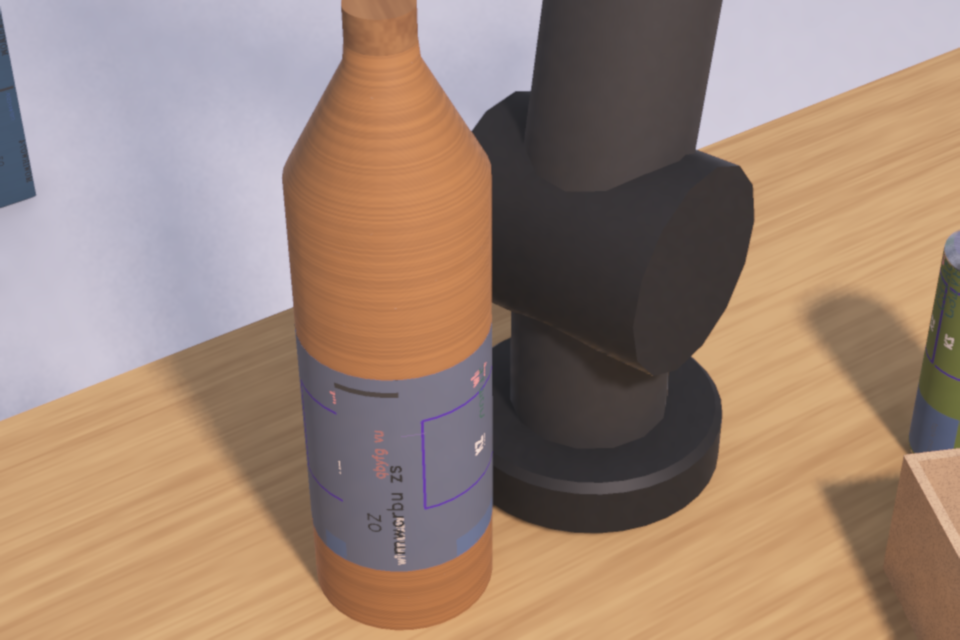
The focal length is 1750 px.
Operator: What's the as-the-crow-flies distance from the bottle at column 393, row 330 to pixel column 496, row 182 in centimetres? Number only.
Robot: 12.8
Operator: Depth estimate for the bottle at column 393, row 330, please. Answer in centimetres. Number only.
Robot: 73.0
Operator: How far from the camera would you say pixel column 876, row 87 is in centimetres? Number only.
Robot: 125.2
Operator: Which is closer: pixel column 527, row 402, pixel column 533, row 3?
Robot: pixel column 527, row 402
Operator: When you look at this photo, can you tell me which of the two, pixel column 496, row 182 or pixel column 278, row 237, is positioned farther away from the camera that took it?
Robot: pixel column 278, row 237
Operator: I'd like to know the distance between pixel column 606, row 76 and pixel column 527, row 402. Answer in centimetres. Number only.
Robot: 19.3
